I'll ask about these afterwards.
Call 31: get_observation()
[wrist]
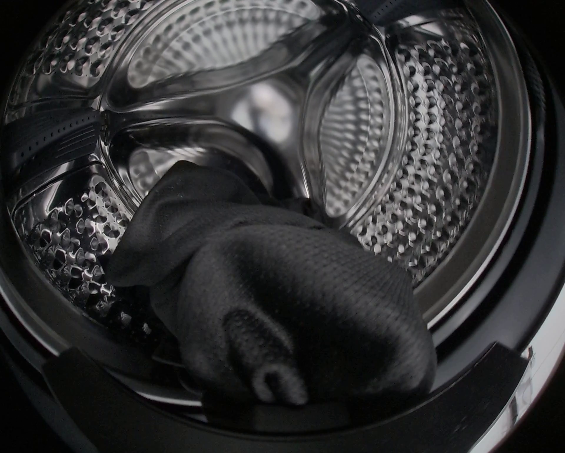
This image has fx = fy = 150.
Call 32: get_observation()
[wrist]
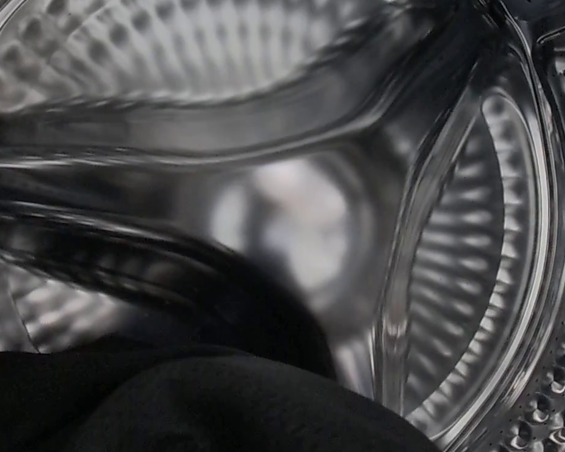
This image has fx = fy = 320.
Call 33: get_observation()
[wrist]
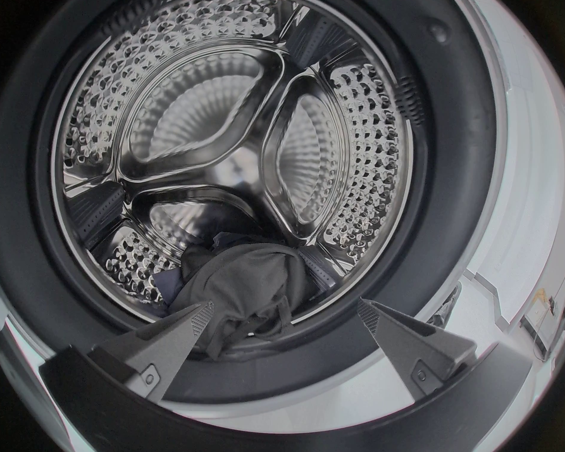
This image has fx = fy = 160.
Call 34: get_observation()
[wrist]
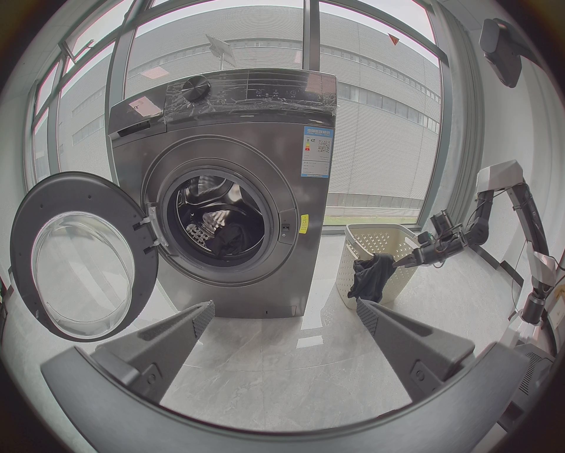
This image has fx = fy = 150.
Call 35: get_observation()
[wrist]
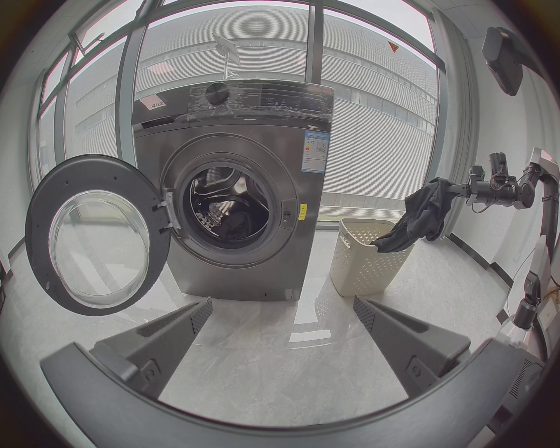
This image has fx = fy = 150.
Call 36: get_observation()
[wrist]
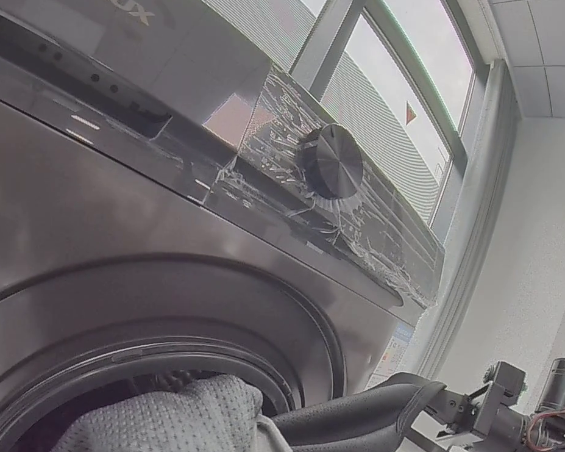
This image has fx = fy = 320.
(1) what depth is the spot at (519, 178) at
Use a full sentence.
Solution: The distance from the camera to the spot at (519, 178) is 2319 millimeters.
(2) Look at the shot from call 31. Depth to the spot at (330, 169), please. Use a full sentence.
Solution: The distance from the camera to the spot at (330, 169) is 228 millimeters.
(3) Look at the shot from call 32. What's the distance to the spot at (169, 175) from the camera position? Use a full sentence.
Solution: Measured from the camera, the spot at (169, 175) is 145 millimeters away.
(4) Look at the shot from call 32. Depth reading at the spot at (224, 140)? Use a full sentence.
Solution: The spot at (224, 140) is at a depth of 146 millimeters.
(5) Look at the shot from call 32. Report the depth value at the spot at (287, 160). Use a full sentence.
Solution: The camera depth at the spot at (287, 160) is 151 millimeters.
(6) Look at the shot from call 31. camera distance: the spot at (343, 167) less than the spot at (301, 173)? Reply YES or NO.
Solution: NO
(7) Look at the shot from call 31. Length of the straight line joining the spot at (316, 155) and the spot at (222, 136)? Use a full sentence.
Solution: In the real scene, the spot at (316, 155) and the spot at (222, 136) are separated by 122 millimeters, point to point.
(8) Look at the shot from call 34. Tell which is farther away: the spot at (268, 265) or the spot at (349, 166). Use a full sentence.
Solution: Between the spot at (268, 265) and the spot at (349, 166), the one lying at greater depth is the spot at (349, 166).
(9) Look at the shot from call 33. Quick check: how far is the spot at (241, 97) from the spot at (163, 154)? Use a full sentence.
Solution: The straight-line distance between the spot at (241, 97) and the spot at (163, 154) is 171 millimeters.
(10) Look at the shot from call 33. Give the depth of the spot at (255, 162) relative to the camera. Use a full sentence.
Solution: Relative to the camera, the spot at (255, 162) sits at a depth of 256 millimeters.
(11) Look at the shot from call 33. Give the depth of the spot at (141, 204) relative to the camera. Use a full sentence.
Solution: Along the camera's viewing axis, the spot at (141, 204) is 243 millimeters out.
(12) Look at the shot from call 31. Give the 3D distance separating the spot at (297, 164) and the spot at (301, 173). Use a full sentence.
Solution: The straight-line distance between the spot at (297, 164) and the spot at (301, 173) is 15 millimeters.
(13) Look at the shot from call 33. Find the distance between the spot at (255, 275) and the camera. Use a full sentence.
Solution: The depth of the spot at (255, 275) is 140 millimeters.
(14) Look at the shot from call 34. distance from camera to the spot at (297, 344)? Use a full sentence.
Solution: From the lens, the spot at (297, 344) is about 513 millimeters away.
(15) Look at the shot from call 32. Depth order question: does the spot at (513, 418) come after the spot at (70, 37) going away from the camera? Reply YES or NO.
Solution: YES
